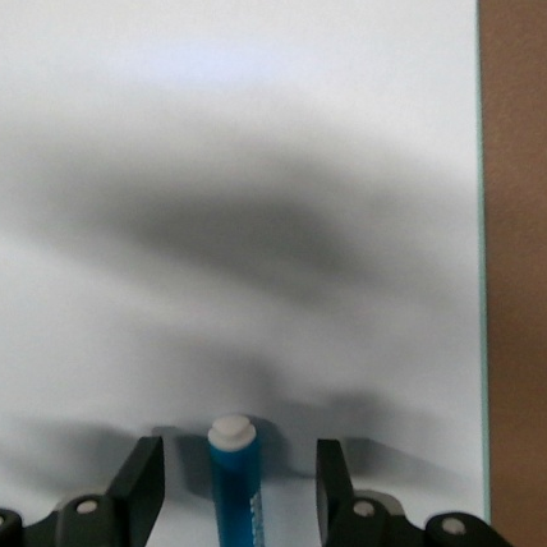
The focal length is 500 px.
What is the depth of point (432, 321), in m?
0.155
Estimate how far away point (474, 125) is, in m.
0.141
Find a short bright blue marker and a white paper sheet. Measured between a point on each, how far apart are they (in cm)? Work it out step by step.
Short bright blue marker: pixel (238, 511), depth: about 15.9 cm
White paper sheet: pixel (183, 208), depth: about 14.6 cm
Difference in the image plane: about 9.7 cm
Depth difference = 15.9 - 14.6 = 1.3 cm
Straight-line distance = sqrt(difference in the image plane^2 + depth difference^2) = sqrt(9.7^2 + 1.3^2) = 9.8 cm
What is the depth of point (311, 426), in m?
0.164
